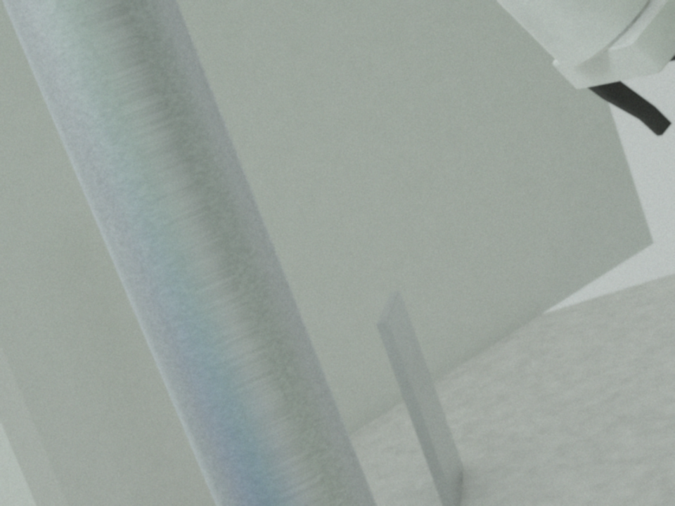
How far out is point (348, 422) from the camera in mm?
3935

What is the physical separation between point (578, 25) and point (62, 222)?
2921 millimetres

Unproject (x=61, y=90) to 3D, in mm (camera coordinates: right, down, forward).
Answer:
(-71, -42, 264)

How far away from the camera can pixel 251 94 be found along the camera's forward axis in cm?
382.5

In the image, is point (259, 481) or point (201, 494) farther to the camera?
point (201, 494)

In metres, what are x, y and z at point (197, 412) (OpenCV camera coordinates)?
(-0.038, 0.043, 0.278)

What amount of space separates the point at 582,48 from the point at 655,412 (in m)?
2.692

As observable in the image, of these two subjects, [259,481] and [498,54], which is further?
[498,54]

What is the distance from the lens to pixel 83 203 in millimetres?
3383

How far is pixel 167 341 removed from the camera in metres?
0.275

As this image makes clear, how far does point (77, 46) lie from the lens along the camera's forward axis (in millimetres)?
258

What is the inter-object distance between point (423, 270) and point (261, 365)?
399.1cm

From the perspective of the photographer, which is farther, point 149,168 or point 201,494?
point 201,494

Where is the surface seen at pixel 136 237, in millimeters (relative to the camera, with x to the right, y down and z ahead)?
(-53, -4, 267)

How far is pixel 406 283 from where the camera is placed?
4.183m

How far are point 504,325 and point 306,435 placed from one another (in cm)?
428.8

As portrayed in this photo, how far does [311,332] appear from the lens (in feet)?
12.718

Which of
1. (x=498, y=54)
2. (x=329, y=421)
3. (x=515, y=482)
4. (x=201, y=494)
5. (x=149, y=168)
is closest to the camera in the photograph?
(x=149, y=168)

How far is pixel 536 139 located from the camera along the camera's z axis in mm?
4744

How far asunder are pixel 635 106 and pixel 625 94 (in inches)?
0.44

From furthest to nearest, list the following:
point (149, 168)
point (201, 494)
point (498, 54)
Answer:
point (498, 54), point (201, 494), point (149, 168)

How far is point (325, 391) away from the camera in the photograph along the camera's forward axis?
0.948ft

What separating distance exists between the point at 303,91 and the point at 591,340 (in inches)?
58.77
